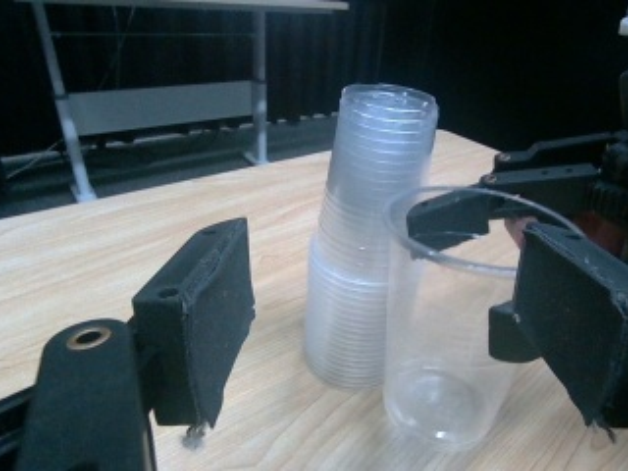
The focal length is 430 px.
is the spot at (73,73) behind the spot at (193,434) depth-wise
Return a boolean.
Answer:
True
Which is closer: the spot at (348,293), the spot at (356,397)?
Answer:
The spot at (348,293)
From this vantage point, how far off is the spot at (354,52)? I need it in millimetres.
Answer:
2596 mm
How far is the spot at (193,434) located from the spot at (201,61)? I need it in millimetres.
Answer:
1966 mm
